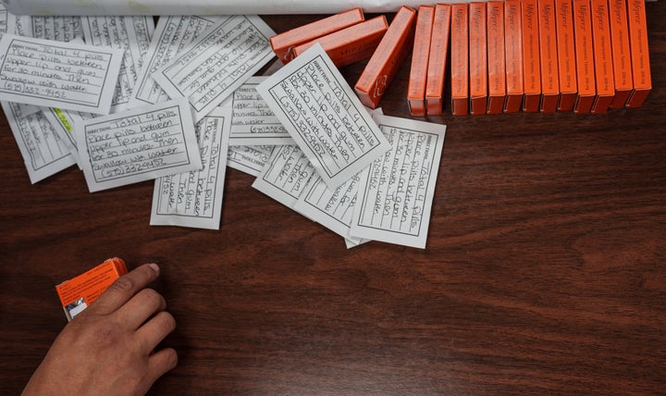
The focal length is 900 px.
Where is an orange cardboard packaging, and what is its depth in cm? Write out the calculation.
Position in the image: (420, 61)
Endpoints: (414, 115), (425, 6)
Span in pixels = sqrt((425 - 414)^2 + (115 - 6)^2) = 110 px
Actual span: about 7.5 cm
Depth = focal length * actual span / span in pixels = 900 * 7.5 / 110 = 61.4 cm
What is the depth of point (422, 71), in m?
0.608
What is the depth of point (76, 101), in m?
0.661
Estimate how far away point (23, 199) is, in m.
0.673
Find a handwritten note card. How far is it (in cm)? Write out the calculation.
Position in the image: (324, 116)
Endpoints: (287, 66), (361, 169)
Span in pixels = sqrt((361 - 287)^2 + (169 - 66)^2) = 127 px
Actual span: about 8.8 cm
Depth = focal length * actual span / span in pixels = 900 * 8.8 / 127 = 62.4 cm
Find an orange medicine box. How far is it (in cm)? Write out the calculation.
Position in the image: (460, 59)
Endpoints: (460, 3), (460, 115)
Span in pixels = 115 - 3 = 112 px
Actual span: about 7.6 cm
Depth = focal length * actual span / span in pixels = 900 * 7.6 / 112 = 61.1 cm
